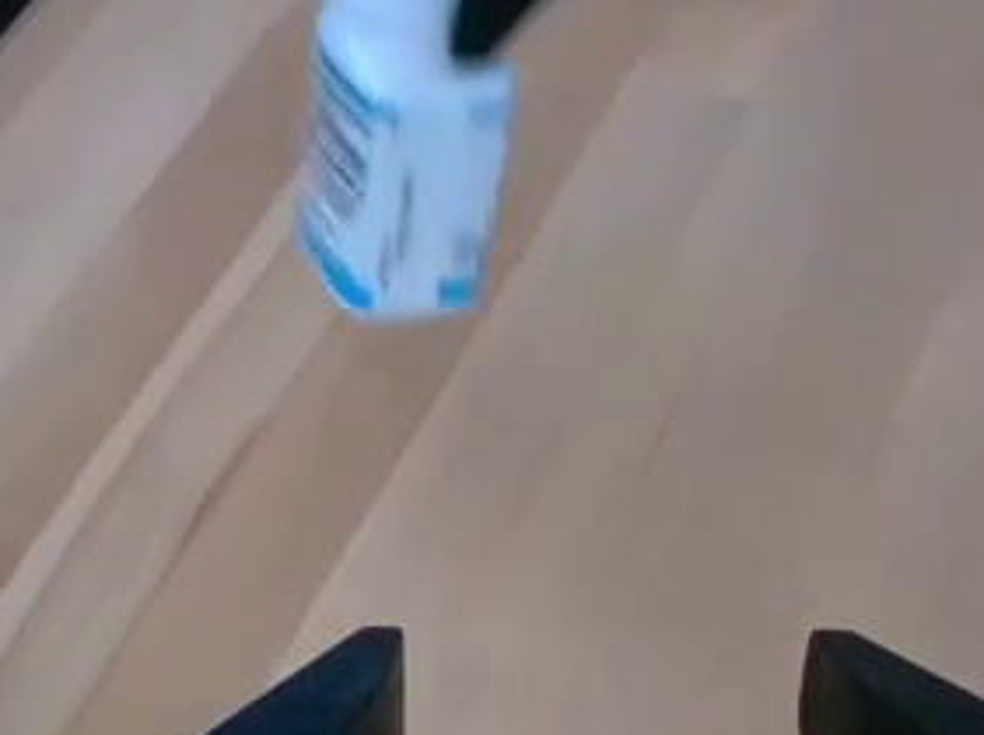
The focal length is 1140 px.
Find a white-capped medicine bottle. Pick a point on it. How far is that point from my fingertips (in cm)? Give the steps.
Where the fingertips would meet: at (605, 698), depth ≈ 11.0 cm
White-capped medicine bottle: at (407, 106), depth ≈ 25.0 cm
Ahead = object depth - fingertip depth = 25.0 - 11.0 = 14.0 cm
Right of the fingertips ≈ -3.0 cm
Down from the fingertips ≈ -10.6 cm
Total distance = √(ahead² + right² + down²) = √(14.0² + (-3.0)² + (-10.6)²) = 17.8 cm
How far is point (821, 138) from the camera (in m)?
0.426
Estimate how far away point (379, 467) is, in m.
0.382
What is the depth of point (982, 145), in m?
0.421
